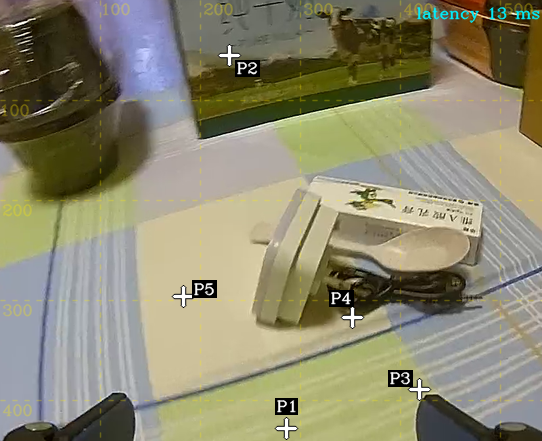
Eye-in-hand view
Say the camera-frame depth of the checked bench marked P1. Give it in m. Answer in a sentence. I'd say 0.231 m.
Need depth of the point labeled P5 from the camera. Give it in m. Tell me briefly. 0.316 m from the camera.
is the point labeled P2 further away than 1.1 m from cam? No.
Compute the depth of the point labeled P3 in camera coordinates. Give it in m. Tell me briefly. 0.239 m from the camera.
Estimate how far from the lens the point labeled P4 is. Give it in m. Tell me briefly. Roughly 0.287 m from the viewpoint.
